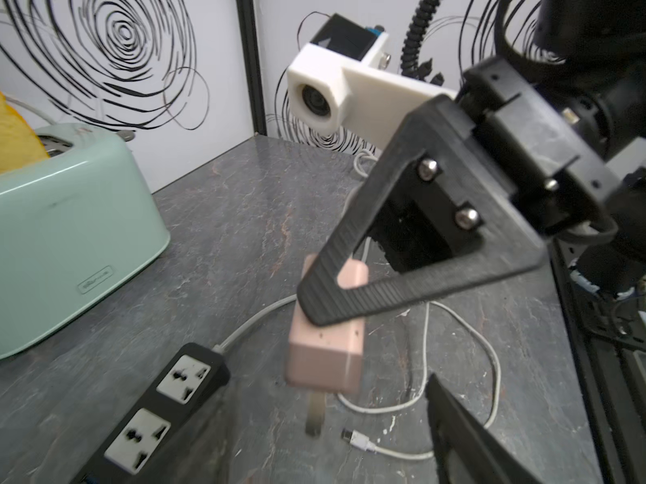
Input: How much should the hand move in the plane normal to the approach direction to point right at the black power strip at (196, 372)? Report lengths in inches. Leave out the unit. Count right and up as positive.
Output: [-5.0, -5.1]
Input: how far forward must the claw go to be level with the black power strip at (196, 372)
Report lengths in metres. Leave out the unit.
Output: 0.116
